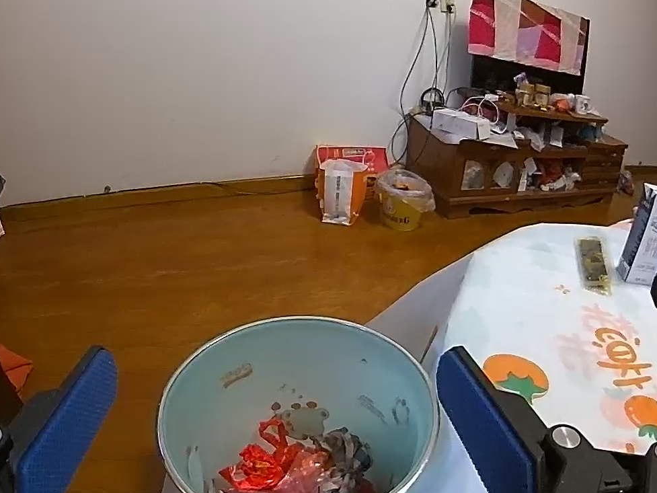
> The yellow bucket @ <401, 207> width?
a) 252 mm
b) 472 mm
a
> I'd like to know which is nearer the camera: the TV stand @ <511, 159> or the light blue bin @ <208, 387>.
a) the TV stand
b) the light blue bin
b
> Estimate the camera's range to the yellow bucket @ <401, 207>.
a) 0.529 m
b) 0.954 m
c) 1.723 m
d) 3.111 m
c
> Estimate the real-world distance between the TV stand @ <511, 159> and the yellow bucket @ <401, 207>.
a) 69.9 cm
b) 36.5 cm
a
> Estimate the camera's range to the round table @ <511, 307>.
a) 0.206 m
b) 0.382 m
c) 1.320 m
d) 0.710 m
b
